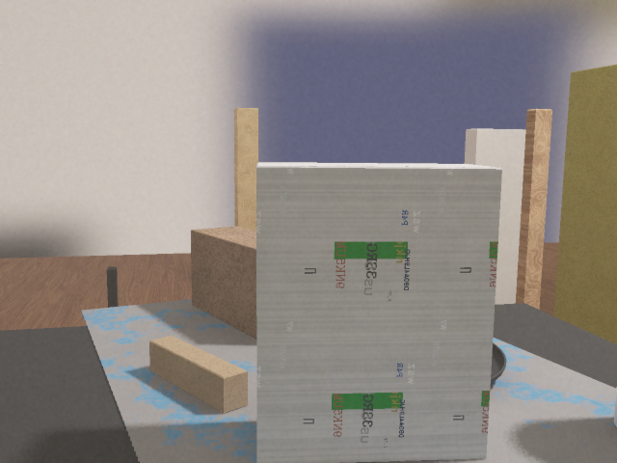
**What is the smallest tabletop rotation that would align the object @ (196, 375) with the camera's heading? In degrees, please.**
42

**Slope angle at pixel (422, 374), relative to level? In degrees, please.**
90

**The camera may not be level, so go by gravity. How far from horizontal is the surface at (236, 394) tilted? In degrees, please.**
90

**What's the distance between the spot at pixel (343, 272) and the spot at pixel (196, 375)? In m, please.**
0.171

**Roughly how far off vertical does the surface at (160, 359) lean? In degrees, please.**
0

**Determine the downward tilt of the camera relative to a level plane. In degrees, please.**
8

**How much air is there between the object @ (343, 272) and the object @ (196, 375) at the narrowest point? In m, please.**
0.024

